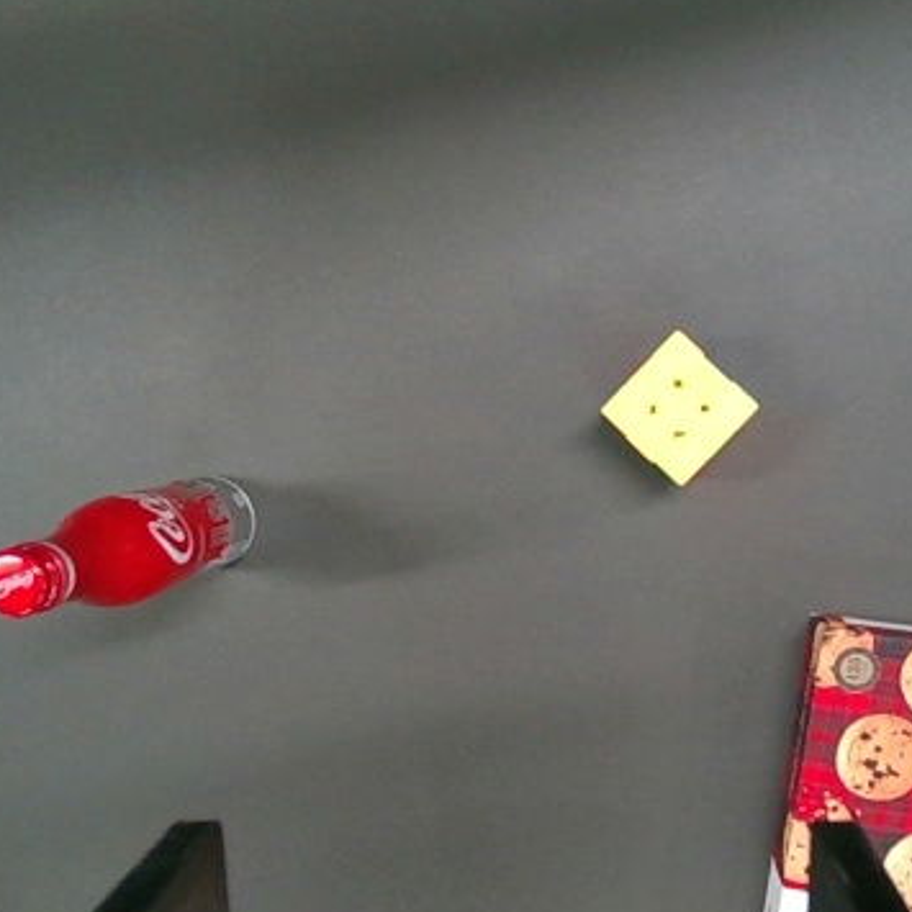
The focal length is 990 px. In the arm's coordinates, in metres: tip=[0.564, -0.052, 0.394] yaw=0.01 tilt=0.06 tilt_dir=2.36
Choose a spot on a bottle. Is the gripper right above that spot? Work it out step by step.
Bottle: pixel (127, 548)
Where the gripper would land: (585, 529)
Error right in the image ~ -0.201 m
Error up in the image ~ 0.010 m
Image right, in the arm's axes = (cos(yaw), sin(yaw)) = (cos(0.01), sin(0.01)) = (1.000, 0.010)
Image up, in the arm's axes = (-sin(yaw), cos(yaw)) = (-0.010, 1.000)
Move = error right * image right + error up * image up = -0.201 * (1.000, 0.010) + 0.010 * (-0.010, 1.000) = (-0.201, 0.008) m
New position = tip + move = (0.564, -0.052) + (-0.201, 0.008) = (0.363, -0.044) m
Distance to move = sqrt((-0.201)**2 + 0.008**2) = 0.201 m
Lined up (within 0.02 m)? 0.201 >= 0.02, so no
